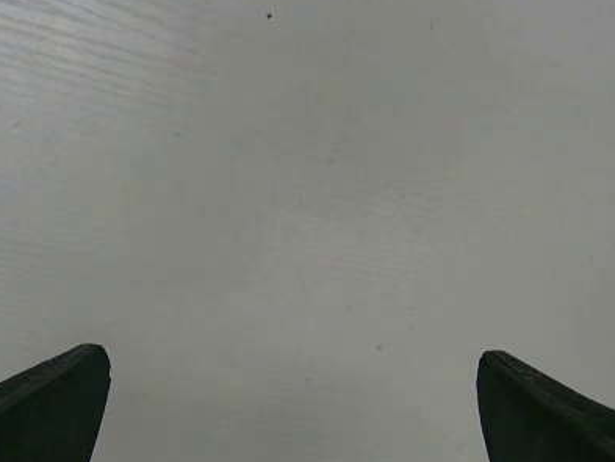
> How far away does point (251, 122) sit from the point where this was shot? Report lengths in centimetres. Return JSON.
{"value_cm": 26.8}
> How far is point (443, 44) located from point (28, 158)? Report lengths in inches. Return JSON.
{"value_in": 7.6}
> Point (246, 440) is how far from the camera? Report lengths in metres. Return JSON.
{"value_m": 0.273}
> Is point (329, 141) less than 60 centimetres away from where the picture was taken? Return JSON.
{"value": true}
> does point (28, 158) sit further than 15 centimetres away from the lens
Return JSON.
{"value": true}
